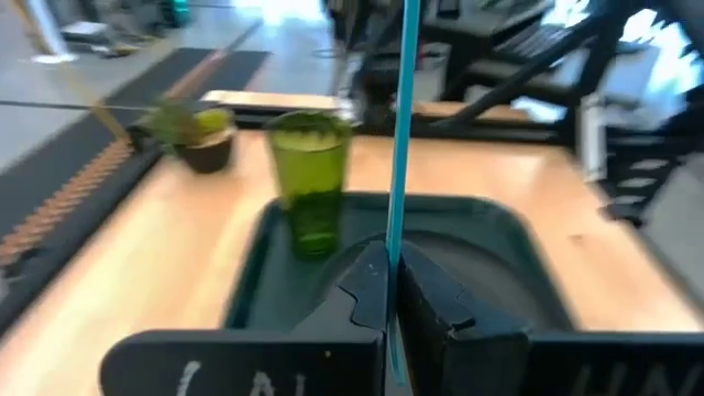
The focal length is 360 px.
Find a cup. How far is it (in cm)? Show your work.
Pixel: (309, 133)
Opposite edges: (309, 111), (309, 257)
Size in the image = 257 - 111 = 146 px
True size ~ 17.6 cm
Depth = focal length * true size / size in the image = 360 * 17.6 / 146 = 43.4 cm
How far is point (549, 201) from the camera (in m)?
0.55
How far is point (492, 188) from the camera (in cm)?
57.1
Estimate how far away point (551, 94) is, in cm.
76.2
